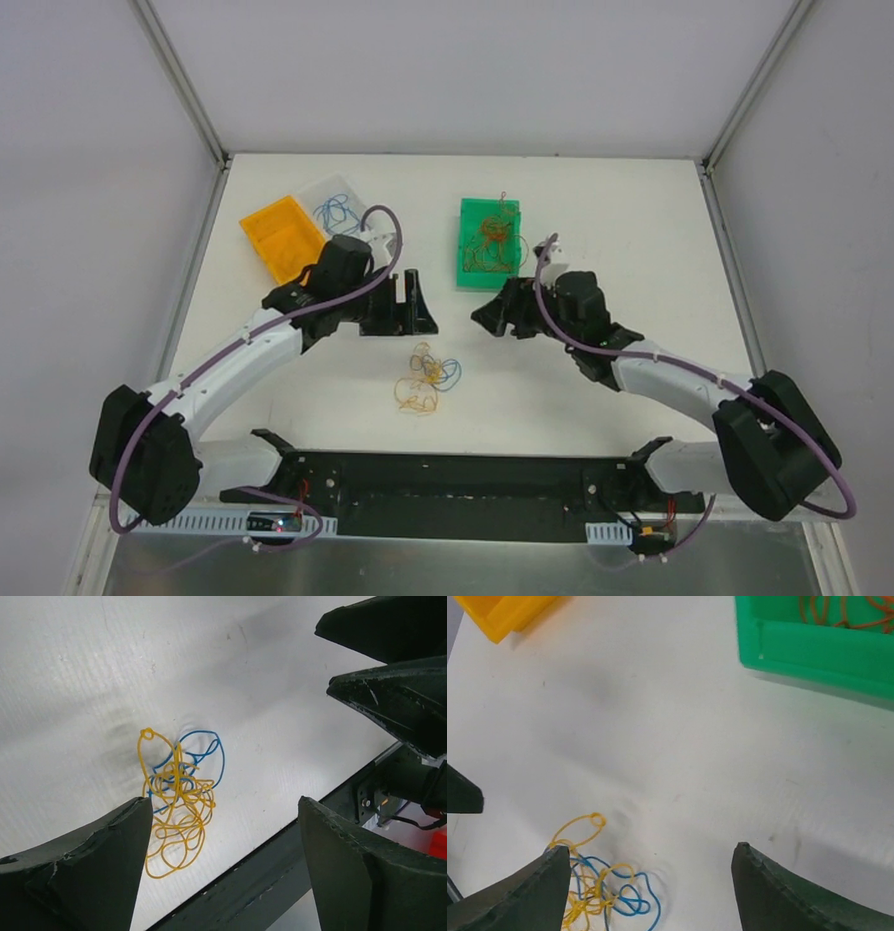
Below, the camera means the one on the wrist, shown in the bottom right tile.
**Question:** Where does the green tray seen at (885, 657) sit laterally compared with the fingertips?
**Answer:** Approximately 105 millimetres to the right.

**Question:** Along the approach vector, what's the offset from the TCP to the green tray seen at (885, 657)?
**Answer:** It's 77 millimetres.

